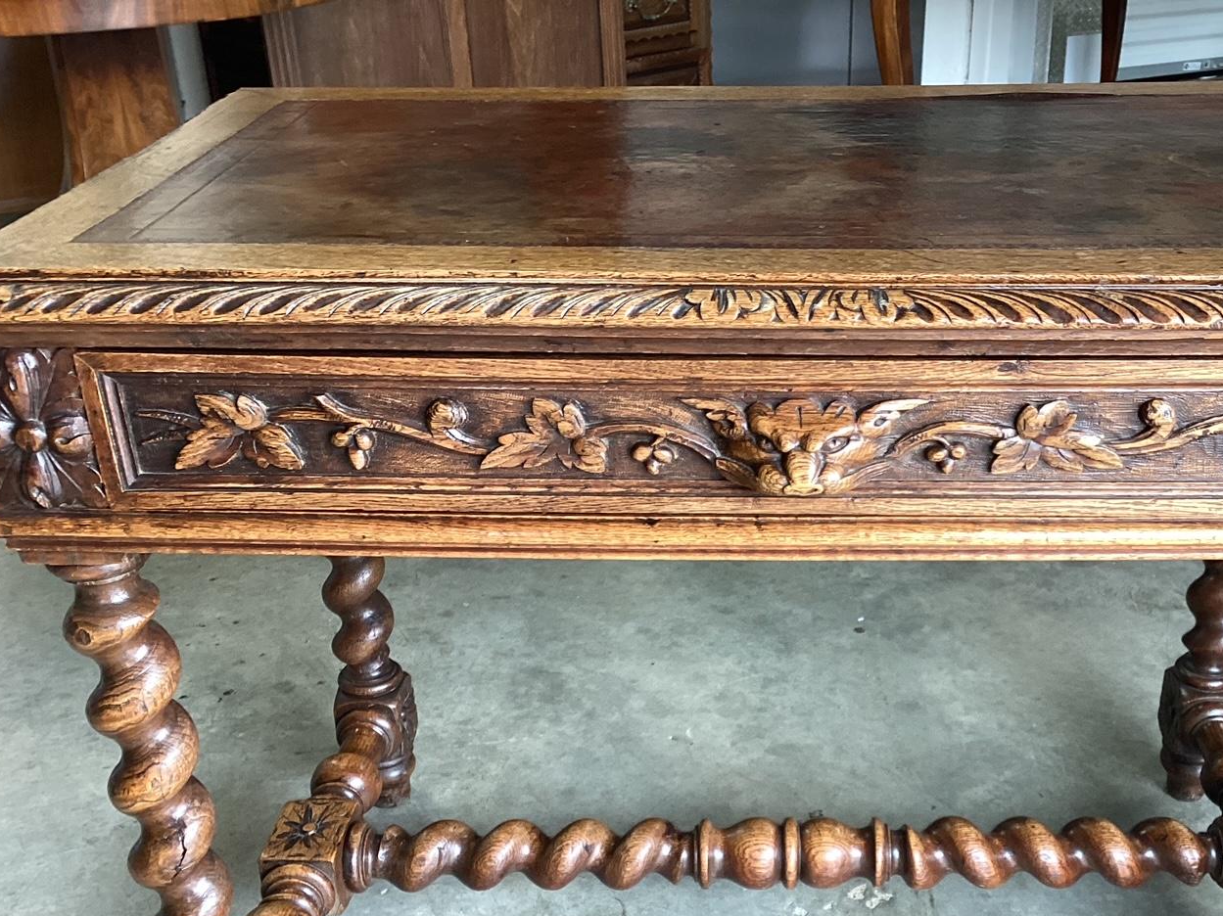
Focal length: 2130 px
1. Tell which of the carved oak leaf at [1052, 442] and the carved animal head is physically bigger. Format: JSON
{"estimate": "carved animal head"}
2. how far away is the carved oak leaf at [1052, 442] from the camera in this shot
Report lengths in meters. Roughly is fine. Format: JSON
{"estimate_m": 1.4}
